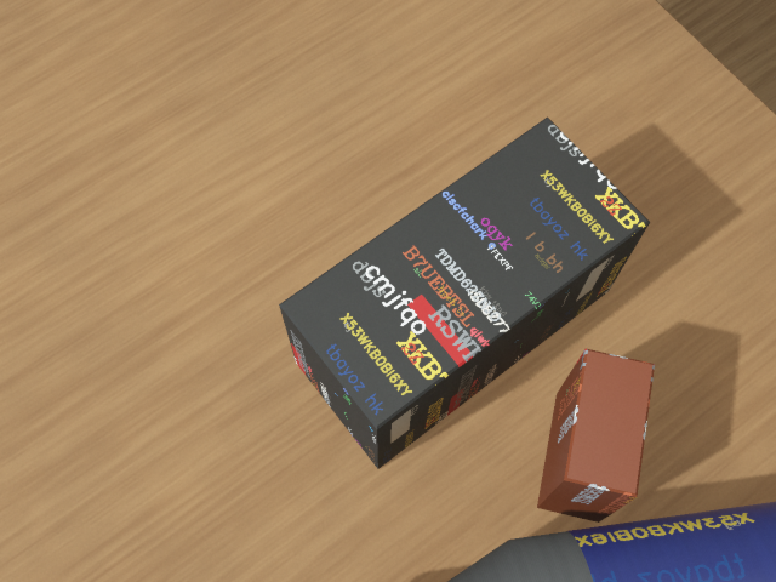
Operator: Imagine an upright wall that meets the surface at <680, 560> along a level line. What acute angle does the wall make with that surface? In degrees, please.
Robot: 62
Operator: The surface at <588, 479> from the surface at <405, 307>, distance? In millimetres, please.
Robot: 78
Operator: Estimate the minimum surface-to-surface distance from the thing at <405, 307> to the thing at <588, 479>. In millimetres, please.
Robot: 19
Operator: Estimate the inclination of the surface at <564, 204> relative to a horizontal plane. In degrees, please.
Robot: 0
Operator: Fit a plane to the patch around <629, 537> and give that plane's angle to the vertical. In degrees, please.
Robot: 37
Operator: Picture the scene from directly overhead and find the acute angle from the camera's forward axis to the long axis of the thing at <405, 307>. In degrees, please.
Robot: 52
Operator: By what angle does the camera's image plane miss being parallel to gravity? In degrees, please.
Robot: 68
